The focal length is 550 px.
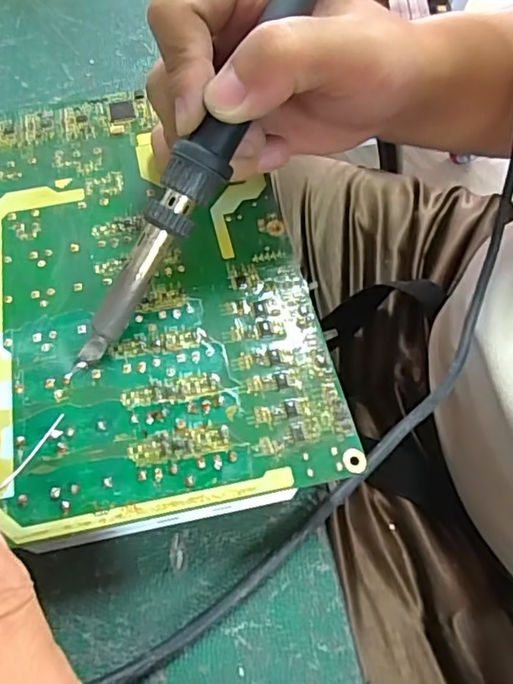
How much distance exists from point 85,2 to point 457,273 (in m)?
0.348

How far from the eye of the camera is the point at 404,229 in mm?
509

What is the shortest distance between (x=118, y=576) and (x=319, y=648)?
7.2 cm

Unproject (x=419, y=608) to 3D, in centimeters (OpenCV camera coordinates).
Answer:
(9.9, 16.2, 40.4)

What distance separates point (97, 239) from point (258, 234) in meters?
0.069

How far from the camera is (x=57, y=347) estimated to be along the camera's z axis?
0.666ft

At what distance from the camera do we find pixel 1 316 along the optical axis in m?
0.204

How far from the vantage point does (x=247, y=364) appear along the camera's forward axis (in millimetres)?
209

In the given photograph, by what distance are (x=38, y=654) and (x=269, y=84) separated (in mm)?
159

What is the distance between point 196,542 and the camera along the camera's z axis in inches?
8.62

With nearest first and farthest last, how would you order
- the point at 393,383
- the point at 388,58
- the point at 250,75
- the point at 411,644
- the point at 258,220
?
the point at 250,75 < the point at 388,58 < the point at 258,220 < the point at 411,644 < the point at 393,383

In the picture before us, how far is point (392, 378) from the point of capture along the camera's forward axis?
0.475 m

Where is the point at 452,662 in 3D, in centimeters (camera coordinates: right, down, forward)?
(11.3, 18.5, 39.1)

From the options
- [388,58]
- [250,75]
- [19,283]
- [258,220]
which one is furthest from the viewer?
[258,220]

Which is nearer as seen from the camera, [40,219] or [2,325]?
[2,325]

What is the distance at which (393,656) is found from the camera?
392 mm

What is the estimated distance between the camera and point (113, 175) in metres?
0.235

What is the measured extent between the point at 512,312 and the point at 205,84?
26.0 cm

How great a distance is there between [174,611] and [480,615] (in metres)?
0.248

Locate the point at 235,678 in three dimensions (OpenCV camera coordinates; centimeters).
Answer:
(-0.9, 10.8, 20.6)

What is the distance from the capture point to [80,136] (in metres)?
0.243

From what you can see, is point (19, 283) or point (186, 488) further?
point (19, 283)
